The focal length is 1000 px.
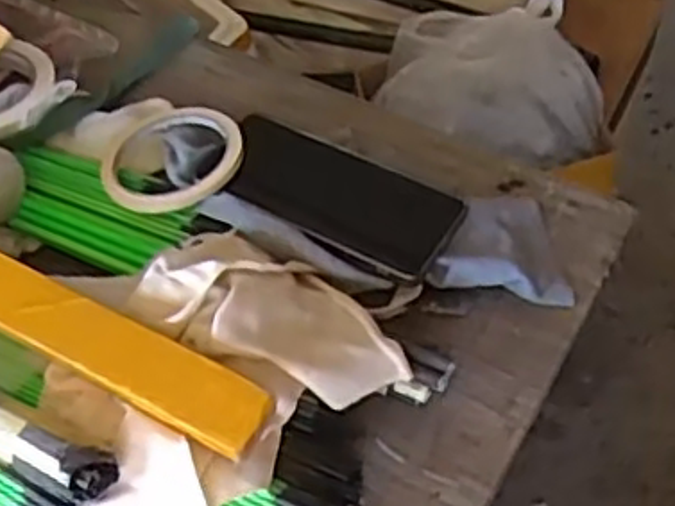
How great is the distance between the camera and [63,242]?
2.055 feet

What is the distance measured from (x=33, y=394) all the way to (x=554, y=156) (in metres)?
0.639

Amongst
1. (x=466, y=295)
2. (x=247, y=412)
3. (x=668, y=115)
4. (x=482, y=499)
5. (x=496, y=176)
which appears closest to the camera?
(x=247, y=412)

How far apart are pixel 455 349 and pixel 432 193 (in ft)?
0.318

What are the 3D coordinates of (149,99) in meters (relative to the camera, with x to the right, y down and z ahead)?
(-0.136, -0.112, 0.712)

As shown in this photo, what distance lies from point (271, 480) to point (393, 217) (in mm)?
181

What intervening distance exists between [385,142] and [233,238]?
0.465 ft

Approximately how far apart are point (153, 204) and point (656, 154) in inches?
51.52

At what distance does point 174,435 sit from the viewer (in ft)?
1.620

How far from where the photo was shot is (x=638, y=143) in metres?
1.754

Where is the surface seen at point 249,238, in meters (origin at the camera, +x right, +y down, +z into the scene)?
(-0.053, -0.009, 0.595)

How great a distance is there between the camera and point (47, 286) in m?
0.532

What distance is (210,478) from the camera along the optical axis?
49.9 centimetres

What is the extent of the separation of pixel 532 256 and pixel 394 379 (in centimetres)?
13.1

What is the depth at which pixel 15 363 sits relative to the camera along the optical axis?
55.6 cm

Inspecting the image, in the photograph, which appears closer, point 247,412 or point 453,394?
point 247,412

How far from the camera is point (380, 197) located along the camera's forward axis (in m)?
0.611

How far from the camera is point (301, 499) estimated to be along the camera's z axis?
49.5 cm

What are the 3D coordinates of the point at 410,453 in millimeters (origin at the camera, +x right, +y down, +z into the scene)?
(40, 109, 551)

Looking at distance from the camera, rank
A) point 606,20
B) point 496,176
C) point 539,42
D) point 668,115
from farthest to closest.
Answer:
point 668,115
point 606,20
point 539,42
point 496,176

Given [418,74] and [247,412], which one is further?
[418,74]

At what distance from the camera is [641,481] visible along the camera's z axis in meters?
1.382

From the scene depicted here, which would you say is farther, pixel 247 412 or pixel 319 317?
pixel 319 317
